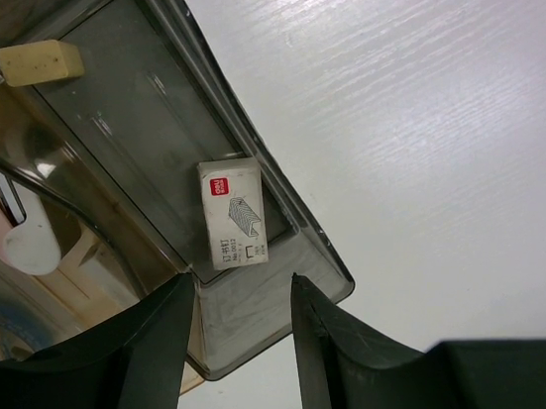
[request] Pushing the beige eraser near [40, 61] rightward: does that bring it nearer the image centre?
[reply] yes
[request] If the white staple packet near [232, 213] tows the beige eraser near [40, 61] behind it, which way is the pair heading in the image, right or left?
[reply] right
